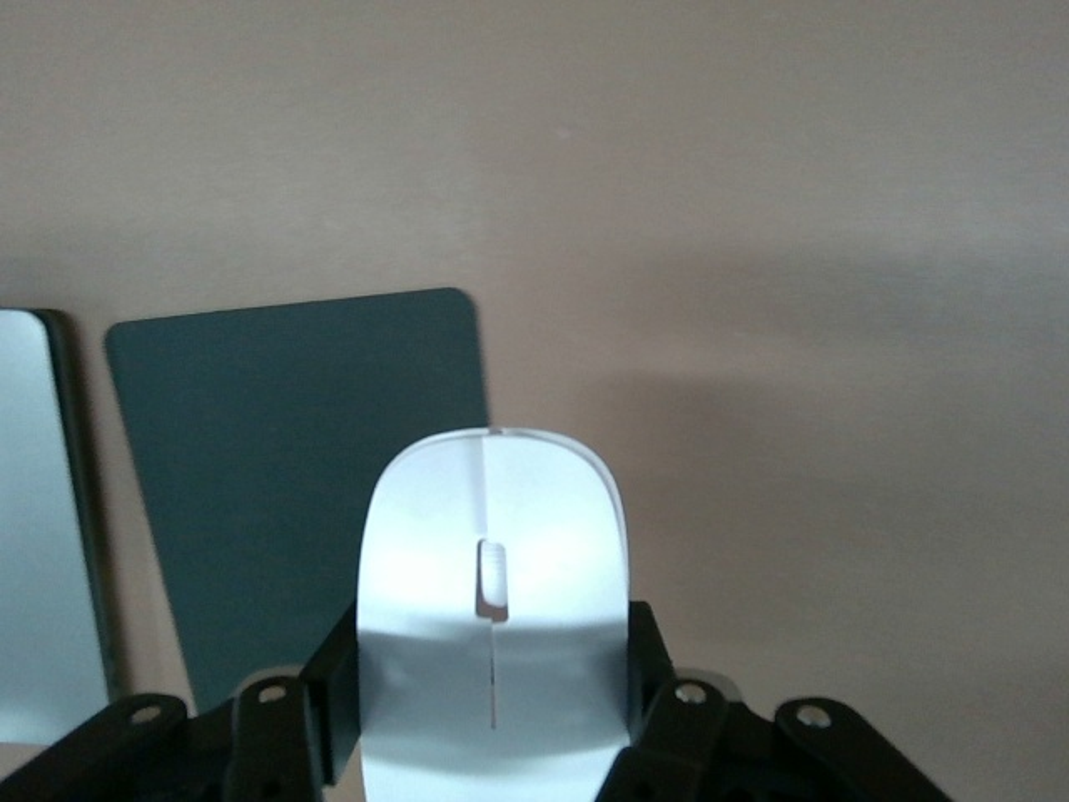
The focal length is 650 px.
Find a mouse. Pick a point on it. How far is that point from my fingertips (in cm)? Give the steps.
Where the fingertips would meet: at (499, 653), depth ≈ 16.4 cm
Mouse: at (491, 575), depth ≈ 13.5 cm
Forward = object depth - fingertip depth = 13.5 - 16.4 = -2.9 cm
Right of the fingertips ≈ 0.0 cm
Down from the fingertips ≈ -2.7 cm
Total distance = √(forward² + right² + down²) = √((-2.9)² + 0.0² + (-2.7)²) = 4.0 cm
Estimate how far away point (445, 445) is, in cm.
13.6
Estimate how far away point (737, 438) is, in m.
0.27
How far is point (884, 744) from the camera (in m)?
0.10
